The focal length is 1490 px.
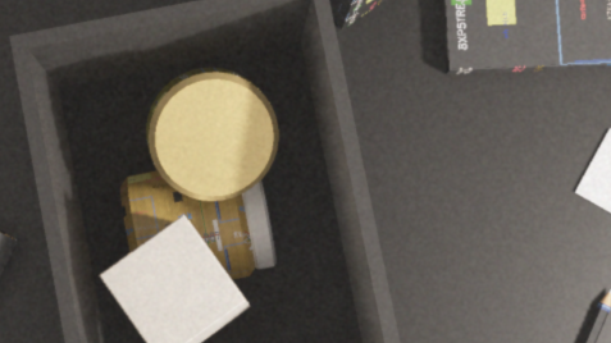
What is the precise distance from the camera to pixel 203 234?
100.0cm

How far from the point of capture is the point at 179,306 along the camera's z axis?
0.920 meters

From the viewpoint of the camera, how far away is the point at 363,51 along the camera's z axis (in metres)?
1.104

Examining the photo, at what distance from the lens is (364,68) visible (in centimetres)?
110.3

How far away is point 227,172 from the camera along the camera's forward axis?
971 mm

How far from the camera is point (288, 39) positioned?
1.080 m

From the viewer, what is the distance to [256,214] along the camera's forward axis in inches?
39.56

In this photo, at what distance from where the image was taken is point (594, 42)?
109.3 cm

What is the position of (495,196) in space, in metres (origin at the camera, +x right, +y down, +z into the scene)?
(0.139, 0.018, 1.098)

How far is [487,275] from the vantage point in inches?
43.02
